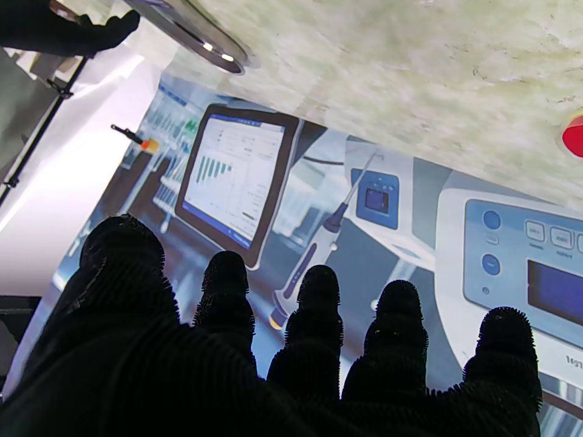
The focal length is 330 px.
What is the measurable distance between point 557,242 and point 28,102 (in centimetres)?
168.1

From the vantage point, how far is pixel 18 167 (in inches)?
45.87

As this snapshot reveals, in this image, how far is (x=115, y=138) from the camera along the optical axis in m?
1.404

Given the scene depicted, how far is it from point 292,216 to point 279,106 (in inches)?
8.94

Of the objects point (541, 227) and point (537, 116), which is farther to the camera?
point (541, 227)

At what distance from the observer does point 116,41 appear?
17.78 inches

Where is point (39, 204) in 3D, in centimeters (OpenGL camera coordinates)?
(-100.5, 5.7, -133.6)

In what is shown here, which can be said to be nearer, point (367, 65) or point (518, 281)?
point (367, 65)

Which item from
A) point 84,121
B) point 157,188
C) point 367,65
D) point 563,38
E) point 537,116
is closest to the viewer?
point 563,38

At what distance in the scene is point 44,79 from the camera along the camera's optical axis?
4.164ft

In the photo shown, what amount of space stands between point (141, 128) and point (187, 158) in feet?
0.656

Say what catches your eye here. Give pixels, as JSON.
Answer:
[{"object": "tray", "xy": [198, 37]}]

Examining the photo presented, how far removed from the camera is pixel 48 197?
4.386 feet

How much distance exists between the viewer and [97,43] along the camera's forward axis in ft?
1.436

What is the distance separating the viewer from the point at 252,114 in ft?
2.864

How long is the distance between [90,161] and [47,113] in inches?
9.71

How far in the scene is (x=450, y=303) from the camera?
0.504 metres

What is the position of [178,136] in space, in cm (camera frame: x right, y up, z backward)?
(-34.5, 25.3, -102.3)
